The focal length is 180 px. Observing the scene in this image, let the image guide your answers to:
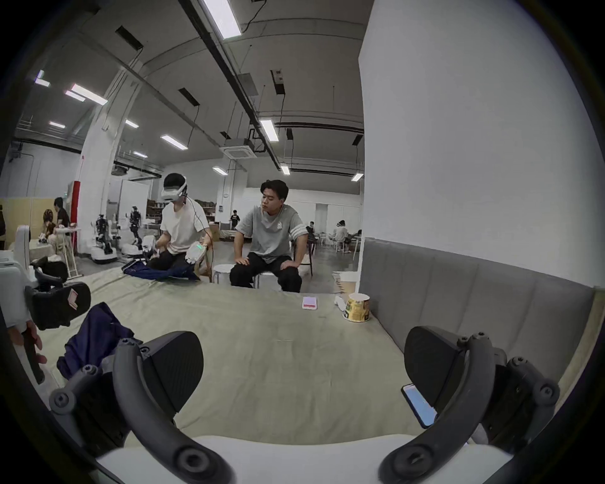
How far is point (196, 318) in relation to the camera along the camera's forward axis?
628mm

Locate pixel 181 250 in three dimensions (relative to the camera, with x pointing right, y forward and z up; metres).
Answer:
(-1.076, 1.354, -0.071)

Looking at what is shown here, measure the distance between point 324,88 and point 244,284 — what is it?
5821 millimetres

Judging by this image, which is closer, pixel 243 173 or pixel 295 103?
pixel 295 103

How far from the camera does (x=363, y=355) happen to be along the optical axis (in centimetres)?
51.1

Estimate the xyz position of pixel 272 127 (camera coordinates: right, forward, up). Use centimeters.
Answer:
(-78.4, 396.1, 294.5)

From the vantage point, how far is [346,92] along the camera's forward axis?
415.8 centimetres

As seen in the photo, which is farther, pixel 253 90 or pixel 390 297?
pixel 253 90

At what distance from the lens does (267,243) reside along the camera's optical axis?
5.113 ft

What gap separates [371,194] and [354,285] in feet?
6.080

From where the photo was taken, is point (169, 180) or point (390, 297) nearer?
point (390, 297)

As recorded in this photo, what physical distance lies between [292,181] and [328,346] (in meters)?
8.140

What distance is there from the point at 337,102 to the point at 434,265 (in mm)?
6240

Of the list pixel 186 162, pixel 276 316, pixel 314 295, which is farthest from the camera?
pixel 186 162

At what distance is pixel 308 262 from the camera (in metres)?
3.295

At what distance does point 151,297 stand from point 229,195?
8.097 m

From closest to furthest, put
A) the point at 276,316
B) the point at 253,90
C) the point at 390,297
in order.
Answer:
the point at 390,297 → the point at 276,316 → the point at 253,90

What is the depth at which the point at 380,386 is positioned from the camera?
0.360 m

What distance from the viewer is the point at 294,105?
487.8cm

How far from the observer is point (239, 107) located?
16.392 ft

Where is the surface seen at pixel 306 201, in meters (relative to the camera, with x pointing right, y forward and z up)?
(0.168, 7.826, 1.809)

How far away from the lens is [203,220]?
1.409m

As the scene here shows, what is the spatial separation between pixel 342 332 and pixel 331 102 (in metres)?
6.370
